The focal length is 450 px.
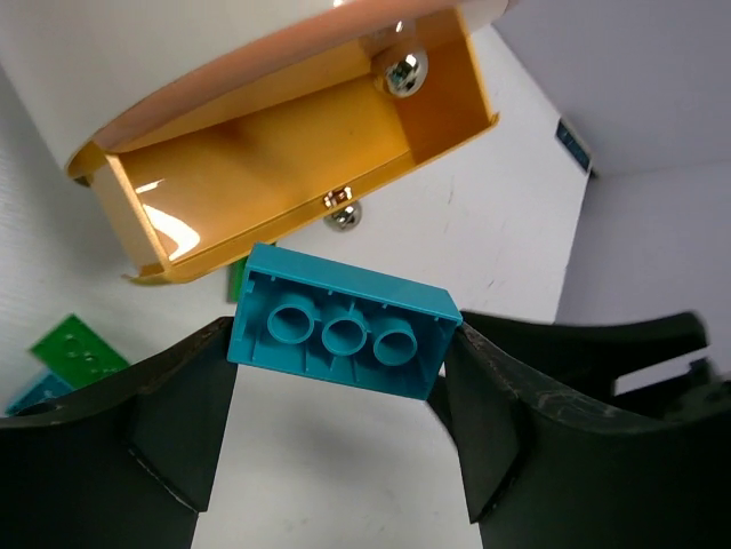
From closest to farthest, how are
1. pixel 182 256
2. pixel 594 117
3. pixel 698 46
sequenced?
pixel 182 256 < pixel 698 46 < pixel 594 117

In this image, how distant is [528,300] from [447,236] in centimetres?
18.6

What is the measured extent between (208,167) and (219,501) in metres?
0.265

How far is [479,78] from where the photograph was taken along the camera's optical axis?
0.872 feet

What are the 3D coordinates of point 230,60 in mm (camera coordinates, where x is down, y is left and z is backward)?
(-59, 34, -119)

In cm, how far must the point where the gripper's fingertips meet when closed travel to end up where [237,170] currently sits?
14.6

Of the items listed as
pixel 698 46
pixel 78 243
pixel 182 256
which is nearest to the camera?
pixel 182 256

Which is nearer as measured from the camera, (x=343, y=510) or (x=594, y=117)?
(x=343, y=510)

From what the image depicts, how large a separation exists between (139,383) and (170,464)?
2.0cm

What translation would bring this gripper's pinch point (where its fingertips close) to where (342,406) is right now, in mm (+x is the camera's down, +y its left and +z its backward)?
(105, 9, -278)

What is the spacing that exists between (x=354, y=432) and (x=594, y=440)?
40.5cm

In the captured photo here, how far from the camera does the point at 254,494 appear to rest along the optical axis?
374mm

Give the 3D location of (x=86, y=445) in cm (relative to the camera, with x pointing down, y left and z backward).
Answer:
(2.5, 4.0, -6.6)

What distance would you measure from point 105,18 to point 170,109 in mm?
34

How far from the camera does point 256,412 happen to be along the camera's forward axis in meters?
0.373

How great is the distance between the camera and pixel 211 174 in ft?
0.811

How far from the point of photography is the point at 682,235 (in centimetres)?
63.4

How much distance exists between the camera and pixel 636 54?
0.526 meters

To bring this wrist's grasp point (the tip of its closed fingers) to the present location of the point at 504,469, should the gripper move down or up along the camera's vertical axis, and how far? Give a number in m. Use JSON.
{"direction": "down", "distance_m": 0.021}

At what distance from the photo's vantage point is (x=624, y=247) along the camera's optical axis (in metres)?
0.688

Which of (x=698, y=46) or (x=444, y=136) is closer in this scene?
(x=444, y=136)

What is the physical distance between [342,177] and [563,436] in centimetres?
25.5

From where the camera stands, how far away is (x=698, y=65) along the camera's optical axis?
51.4cm

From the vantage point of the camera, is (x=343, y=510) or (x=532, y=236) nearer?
(x=343, y=510)

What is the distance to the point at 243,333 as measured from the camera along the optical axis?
134 mm

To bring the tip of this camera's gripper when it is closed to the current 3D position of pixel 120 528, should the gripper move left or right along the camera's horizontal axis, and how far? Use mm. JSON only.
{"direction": "left", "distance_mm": 36}

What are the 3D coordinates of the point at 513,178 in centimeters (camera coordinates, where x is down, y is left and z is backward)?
(-13.1, -20.5, -58.6)
